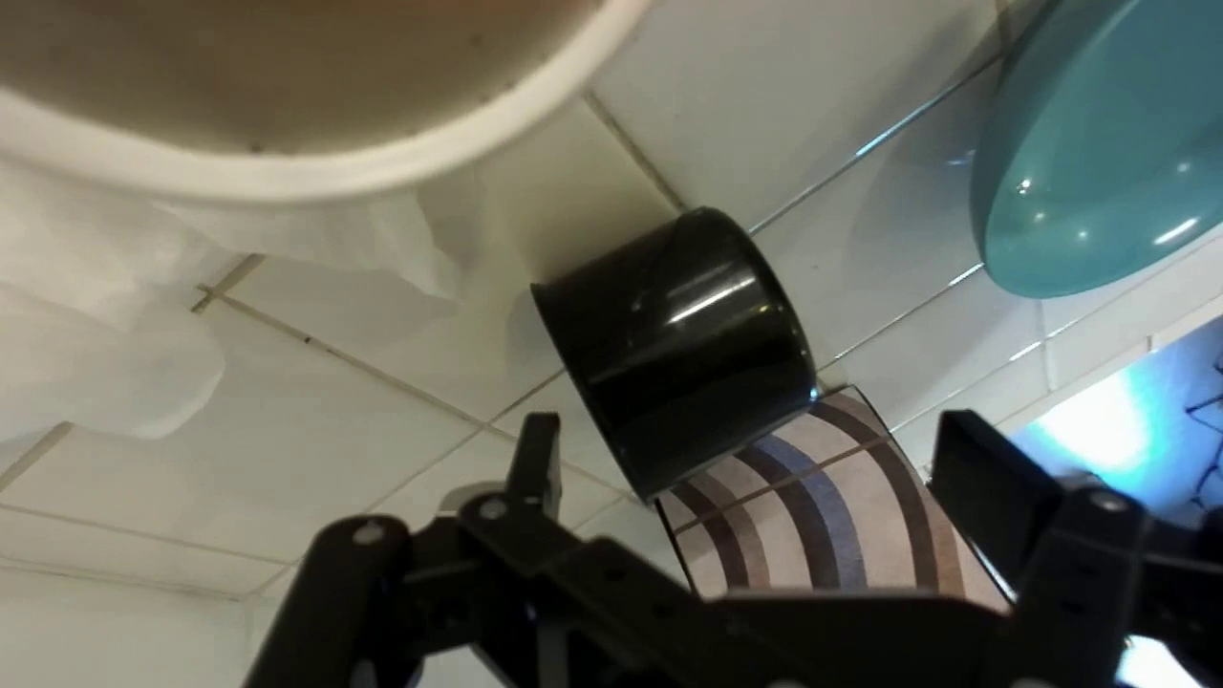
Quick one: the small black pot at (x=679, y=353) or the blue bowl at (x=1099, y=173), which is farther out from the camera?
The blue bowl
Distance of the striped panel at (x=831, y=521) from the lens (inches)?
~12.3 inches
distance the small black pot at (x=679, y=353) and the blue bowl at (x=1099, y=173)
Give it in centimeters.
~18.1 centimeters
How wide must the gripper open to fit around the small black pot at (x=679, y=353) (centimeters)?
~5.9 centimeters
